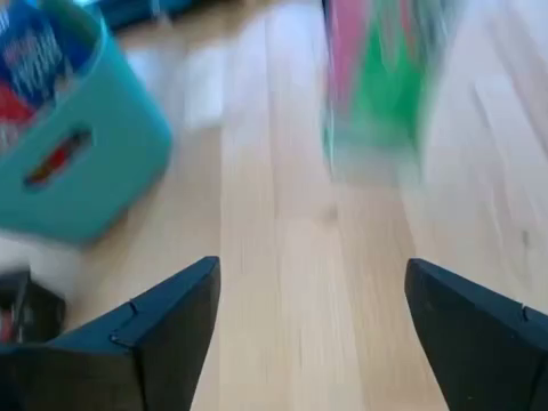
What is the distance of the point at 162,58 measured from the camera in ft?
1.40

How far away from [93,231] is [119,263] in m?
0.04

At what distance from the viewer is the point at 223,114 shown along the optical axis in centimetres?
35.5

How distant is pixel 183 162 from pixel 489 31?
0.28 meters

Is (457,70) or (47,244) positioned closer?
(457,70)

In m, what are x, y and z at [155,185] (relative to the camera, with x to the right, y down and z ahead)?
(-0.109, -0.018, 0.343)

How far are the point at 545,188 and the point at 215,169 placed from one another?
0.25m

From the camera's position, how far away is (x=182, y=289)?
81 millimetres

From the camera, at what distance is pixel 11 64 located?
0.30m

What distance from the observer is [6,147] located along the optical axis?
11.41 inches

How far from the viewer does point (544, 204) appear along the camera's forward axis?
0.751 ft

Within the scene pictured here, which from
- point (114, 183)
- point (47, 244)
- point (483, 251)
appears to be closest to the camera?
point (483, 251)

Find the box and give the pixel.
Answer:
(383, 79)

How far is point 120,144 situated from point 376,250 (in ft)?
0.69

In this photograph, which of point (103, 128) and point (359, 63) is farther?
point (103, 128)

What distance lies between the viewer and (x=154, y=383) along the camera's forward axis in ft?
0.21

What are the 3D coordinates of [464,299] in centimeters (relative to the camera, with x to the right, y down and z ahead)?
(4.0, 2.0, 7.7)

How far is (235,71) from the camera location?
376 millimetres
